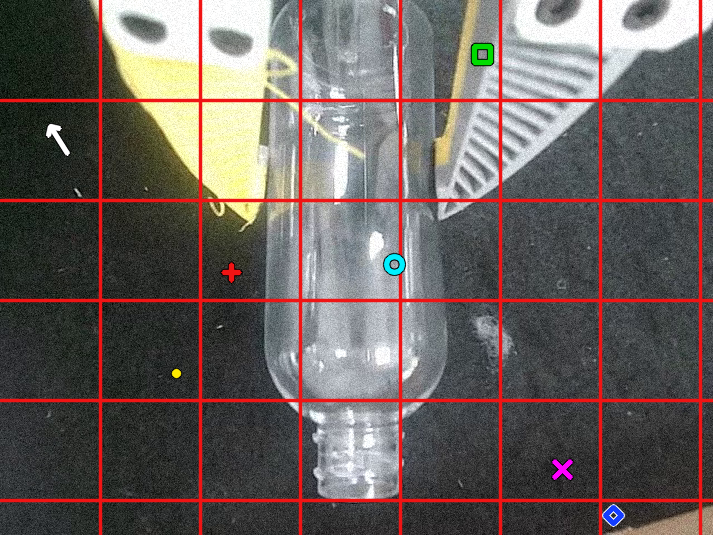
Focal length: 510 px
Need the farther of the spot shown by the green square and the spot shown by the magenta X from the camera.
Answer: spot shown by the magenta X
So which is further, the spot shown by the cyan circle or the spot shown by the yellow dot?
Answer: spot shown by the yellow dot
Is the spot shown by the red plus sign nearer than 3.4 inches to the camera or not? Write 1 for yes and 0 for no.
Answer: 0
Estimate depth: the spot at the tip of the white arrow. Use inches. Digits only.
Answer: 5.6
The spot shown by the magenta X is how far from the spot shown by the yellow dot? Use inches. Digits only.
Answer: 4.4
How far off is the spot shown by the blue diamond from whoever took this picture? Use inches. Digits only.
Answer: 5.8
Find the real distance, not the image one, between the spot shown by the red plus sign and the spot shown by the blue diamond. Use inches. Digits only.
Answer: 5.1
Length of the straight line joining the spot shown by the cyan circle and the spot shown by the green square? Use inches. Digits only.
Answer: 1.8
